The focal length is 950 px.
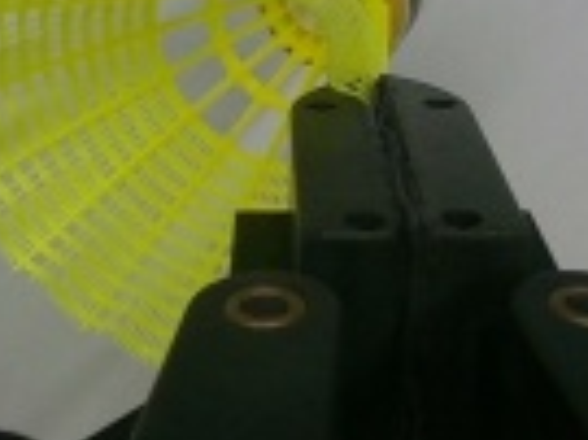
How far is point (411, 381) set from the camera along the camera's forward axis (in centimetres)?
8.9

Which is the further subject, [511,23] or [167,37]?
[511,23]

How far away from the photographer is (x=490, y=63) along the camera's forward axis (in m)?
0.202

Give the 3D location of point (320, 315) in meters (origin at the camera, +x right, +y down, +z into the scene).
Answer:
(0.002, 0.008, 0.080)

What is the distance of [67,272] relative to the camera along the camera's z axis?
16.6cm

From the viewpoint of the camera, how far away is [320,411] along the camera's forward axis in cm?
6.8

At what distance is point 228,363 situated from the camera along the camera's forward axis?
73mm

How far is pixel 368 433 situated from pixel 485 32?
13.3 cm

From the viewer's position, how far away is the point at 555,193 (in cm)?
19.7

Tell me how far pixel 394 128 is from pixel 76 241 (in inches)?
2.79

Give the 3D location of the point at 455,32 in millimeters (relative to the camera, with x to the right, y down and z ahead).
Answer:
(35, -41, 203)

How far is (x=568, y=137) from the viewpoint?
0.200 metres

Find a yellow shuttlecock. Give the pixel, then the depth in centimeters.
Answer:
(128, 89), 17.1 centimeters

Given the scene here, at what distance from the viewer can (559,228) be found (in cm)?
19.6

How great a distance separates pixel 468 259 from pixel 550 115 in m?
0.123

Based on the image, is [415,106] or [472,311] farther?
[415,106]

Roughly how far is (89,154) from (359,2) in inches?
2.18

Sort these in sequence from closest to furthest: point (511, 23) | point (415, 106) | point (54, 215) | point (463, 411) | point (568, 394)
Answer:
point (568, 394) → point (463, 411) → point (415, 106) → point (54, 215) → point (511, 23)
